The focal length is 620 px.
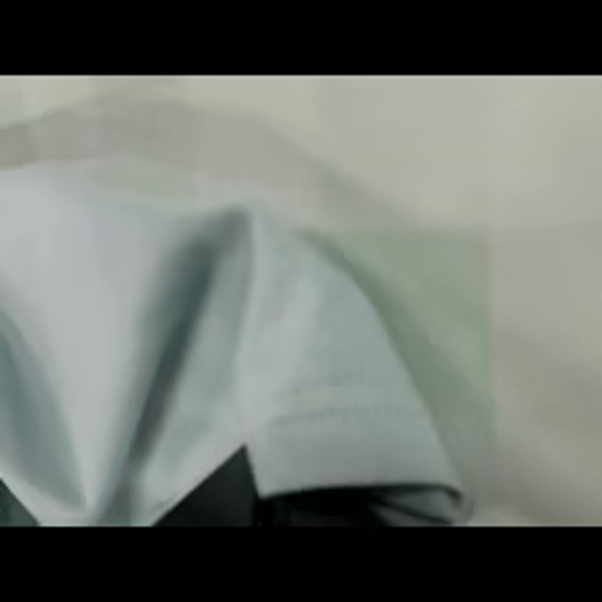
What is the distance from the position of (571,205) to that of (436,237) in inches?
1.01

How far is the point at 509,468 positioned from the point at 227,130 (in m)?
0.106

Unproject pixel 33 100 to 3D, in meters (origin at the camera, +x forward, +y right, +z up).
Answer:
(0.215, -0.079, 0.081)

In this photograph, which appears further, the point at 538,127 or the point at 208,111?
the point at 208,111

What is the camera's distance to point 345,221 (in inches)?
5.61

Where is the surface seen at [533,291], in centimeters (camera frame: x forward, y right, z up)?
(11.5, 5.1, 0.8)

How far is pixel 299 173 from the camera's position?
0.147 metres

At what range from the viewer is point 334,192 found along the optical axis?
13.9 centimetres

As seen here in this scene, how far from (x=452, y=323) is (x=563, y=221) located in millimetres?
30

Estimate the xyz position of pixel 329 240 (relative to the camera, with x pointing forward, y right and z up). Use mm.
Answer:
(147, 16, 23)

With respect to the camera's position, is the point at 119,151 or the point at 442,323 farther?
the point at 119,151

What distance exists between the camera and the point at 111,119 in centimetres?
19.0

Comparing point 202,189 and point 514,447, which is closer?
point 514,447

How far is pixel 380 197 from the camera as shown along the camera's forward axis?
0.131 meters

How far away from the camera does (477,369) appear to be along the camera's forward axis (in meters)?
0.132

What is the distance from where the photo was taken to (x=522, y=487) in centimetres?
12.9

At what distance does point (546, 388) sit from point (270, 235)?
74mm

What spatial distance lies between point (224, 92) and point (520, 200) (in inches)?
3.12

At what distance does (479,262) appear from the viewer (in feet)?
0.395

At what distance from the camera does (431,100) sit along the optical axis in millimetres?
118

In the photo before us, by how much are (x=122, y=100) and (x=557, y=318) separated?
5.38 inches
